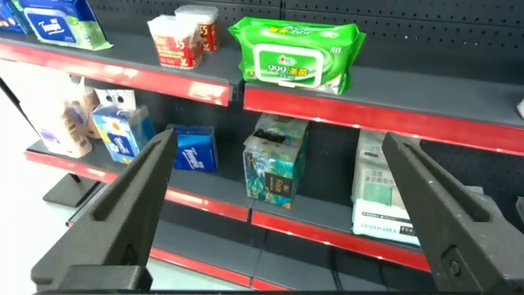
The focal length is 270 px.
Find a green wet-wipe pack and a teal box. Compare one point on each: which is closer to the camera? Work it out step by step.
Green wet-wipe pack: at (299, 54), depth ≈ 42.0 cm
Teal box: at (124, 125), depth ≈ 72.4 cm
Depths: 42.0 < 72.4
Closer: green wet-wipe pack
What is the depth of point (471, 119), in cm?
41.7
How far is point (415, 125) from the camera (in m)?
0.44
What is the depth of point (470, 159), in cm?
78.1
